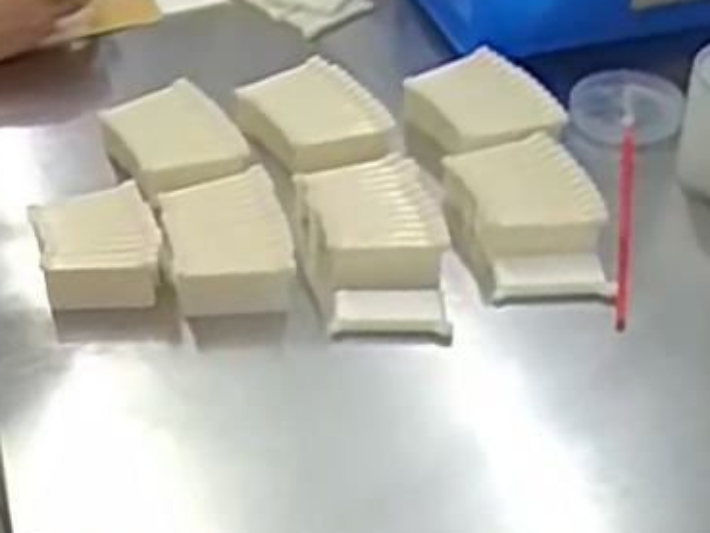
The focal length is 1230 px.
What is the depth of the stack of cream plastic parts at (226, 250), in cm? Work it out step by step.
Edge pixels: (252, 165), (252, 315)
Physical span ≈ 10.3 cm
Span in pixels = 315 - 165 = 150 px
Distance = focal length × physical span / span in pixels = 1230 × 10.3 / 150 = 84.5 cm
